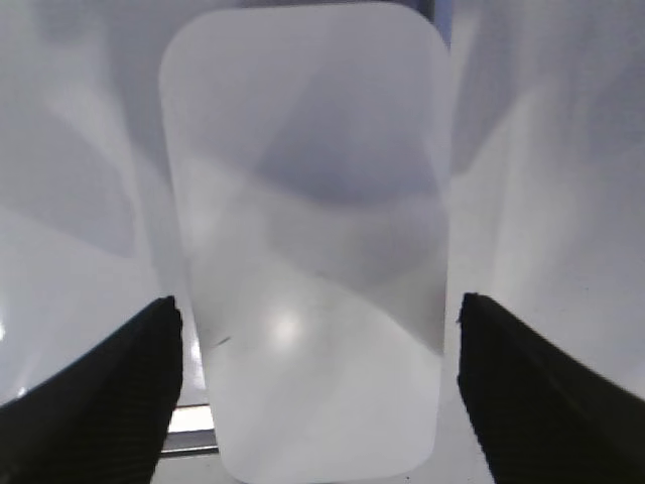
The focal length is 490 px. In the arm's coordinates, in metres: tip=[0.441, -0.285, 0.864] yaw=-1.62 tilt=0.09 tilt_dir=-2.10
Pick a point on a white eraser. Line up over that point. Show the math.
White eraser: at (307, 243)
Where the gripper would land: (318, 313)
Offset right in the image ≈ -0.002 m
Offset up in the image ≈ 0.018 m
Image right, in the arm's axes = (cos(yaw), sin(yaw)) = (cos(-1.62), sin(-1.62)) = (-0.049, -0.999)
Image up, in the arm's axes = (-sin(yaw), cos(yaw)) = (0.999, -0.049)
Move = offset right * image right + offset up * image up = -0.002 * (-0.049, -0.999) + 0.018 * (0.999, -0.049) = (0.018, 0.001) m
Target = tip + move = (0.441, -0.285) + (0.018, 0.001) = (0.459, -0.284) m
Distance to move = sqrt(0.018^2 + 0.001^2) = 0.018 m
Lined up to begin with (within 0.02 m)? 0.018 < 0.02, so yes
